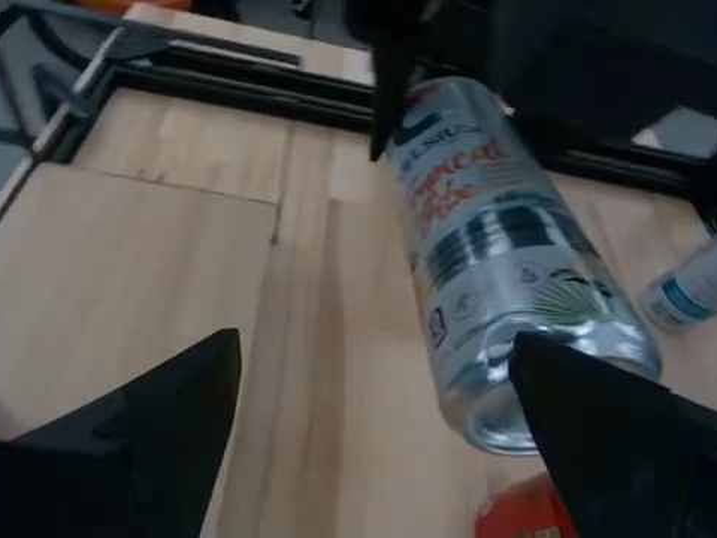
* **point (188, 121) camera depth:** 0.510 metres
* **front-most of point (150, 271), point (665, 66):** point (665, 66)
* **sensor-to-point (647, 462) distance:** 0.071 metres
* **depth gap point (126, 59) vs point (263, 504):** 0.210 metres
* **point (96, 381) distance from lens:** 0.288 metres
